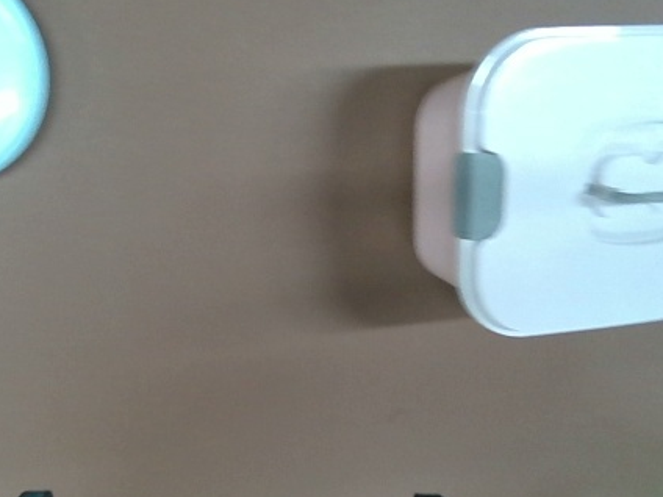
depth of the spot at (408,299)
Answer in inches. 25.3 in.
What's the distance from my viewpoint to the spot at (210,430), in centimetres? 59.7 cm.
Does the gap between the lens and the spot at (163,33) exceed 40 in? No.
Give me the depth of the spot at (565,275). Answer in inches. 20.1 in.
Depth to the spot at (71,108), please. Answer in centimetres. 50.9 cm.
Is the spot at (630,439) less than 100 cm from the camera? Yes.
